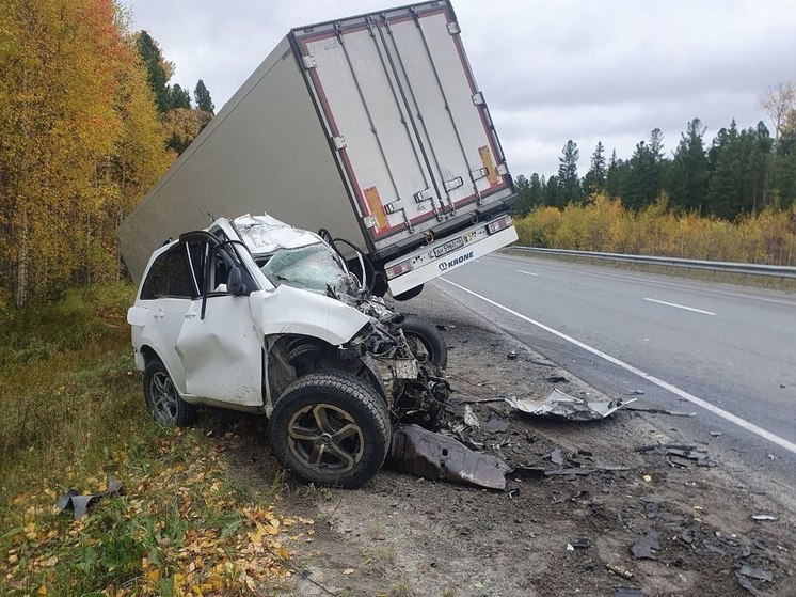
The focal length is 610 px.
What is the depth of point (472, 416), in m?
5.383
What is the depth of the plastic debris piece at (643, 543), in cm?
336.9
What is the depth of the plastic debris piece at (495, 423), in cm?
542.8
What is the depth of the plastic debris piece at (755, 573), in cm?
308.2
